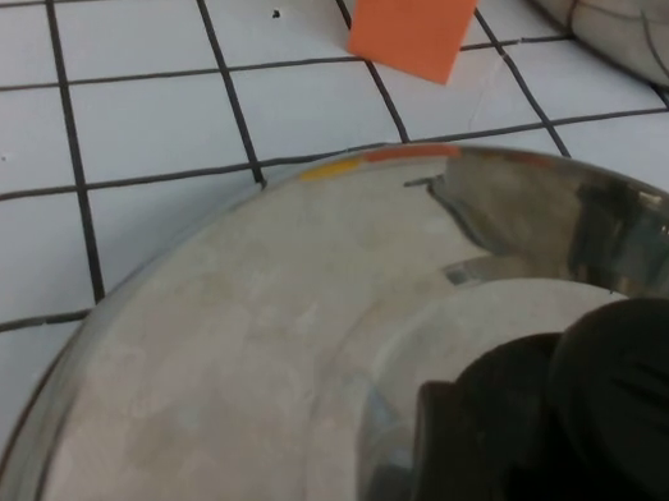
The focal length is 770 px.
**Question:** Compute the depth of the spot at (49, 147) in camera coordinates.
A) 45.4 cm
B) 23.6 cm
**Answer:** B

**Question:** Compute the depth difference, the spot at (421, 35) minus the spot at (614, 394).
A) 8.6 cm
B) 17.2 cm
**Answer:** B

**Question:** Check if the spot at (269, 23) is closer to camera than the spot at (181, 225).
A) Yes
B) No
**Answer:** B

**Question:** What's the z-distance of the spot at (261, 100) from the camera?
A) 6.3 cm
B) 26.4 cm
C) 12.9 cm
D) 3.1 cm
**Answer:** B

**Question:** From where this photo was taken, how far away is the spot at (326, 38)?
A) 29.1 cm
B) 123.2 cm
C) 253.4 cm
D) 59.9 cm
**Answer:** A

